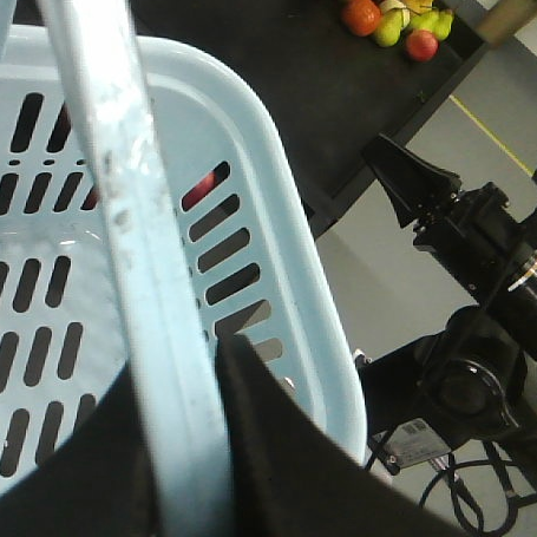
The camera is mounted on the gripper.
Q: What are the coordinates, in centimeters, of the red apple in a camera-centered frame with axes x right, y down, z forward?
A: (54.7, -43.6, 136.9)
